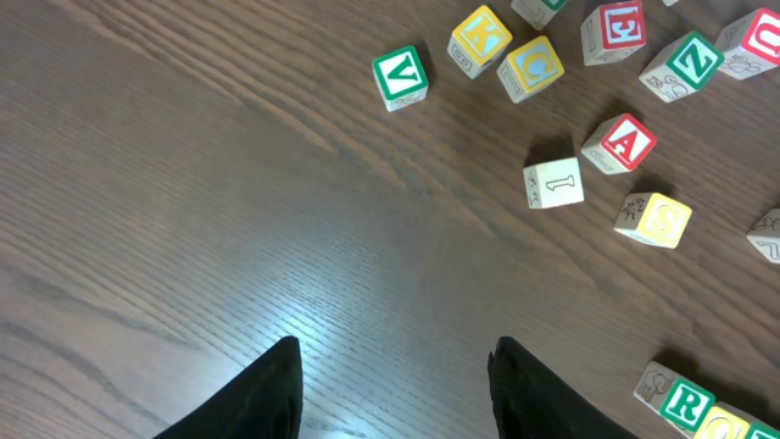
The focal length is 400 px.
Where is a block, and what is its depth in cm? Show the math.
Pixel: (480, 38)
Edges: (461, 23), (494, 59)
Span in pixels = sqrt((494 - 461)**2 + (59 - 23)**2) = 49 px
Real span ~ 3.3 cm
Depth = focal length * real span / span in pixels = 400 * 3.3 / 49 = 26.9 cm
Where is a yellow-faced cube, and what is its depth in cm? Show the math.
Pixel: (653, 217)
Edges: (643, 241), (663, 195)
Span in pixels = sqrt((663 - 643)**2 + (241 - 195)**2) = 50 px
Real span ~ 3.3 cm
Depth = focal length * real span / span in pixels = 400 * 3.3 / 50 = 26.4 cm
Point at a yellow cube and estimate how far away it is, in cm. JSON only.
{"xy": [724, 420], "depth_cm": 26.9}
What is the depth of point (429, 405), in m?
0.302
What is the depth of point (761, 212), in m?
0.294
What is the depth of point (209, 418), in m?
0.059
